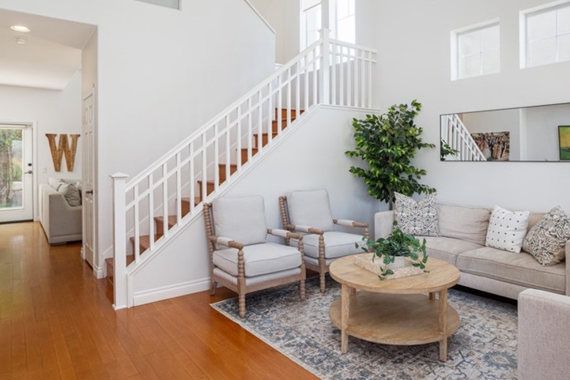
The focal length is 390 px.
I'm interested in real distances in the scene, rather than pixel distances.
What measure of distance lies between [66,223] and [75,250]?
2.37 ft

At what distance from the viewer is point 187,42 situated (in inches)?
201

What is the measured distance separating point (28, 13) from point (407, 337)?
15.2 ft

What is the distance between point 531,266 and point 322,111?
282 cm

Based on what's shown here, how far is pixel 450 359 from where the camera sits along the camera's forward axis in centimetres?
258

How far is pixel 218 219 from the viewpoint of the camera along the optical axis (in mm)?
3876

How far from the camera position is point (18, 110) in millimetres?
8711

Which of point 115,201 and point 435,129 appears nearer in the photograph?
point 115,201

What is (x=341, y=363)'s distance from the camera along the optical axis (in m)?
2.59

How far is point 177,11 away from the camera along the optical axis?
499 cm

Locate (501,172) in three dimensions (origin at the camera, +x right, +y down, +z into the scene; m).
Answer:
(2.37, -0.19, 4.11)

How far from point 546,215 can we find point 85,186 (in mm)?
5527

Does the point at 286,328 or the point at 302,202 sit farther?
the point at 302,202

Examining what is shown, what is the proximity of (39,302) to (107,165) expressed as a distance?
152cm

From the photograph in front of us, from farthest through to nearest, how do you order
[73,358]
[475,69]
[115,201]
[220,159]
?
1. [220,159]
2. [475,69]
3. [115,201]
4. [73,358]

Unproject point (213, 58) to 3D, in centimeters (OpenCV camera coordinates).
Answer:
(-97, -183, 536)

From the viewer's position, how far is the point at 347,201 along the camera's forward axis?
17.0 feet

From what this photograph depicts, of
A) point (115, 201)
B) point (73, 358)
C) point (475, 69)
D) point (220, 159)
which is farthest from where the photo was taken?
point (220, 159)

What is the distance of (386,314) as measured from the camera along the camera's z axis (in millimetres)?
2864

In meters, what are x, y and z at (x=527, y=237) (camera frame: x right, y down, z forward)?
(2.23, 0.43, 3.48)

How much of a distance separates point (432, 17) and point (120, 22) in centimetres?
374

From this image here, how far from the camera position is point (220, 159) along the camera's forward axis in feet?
18.0
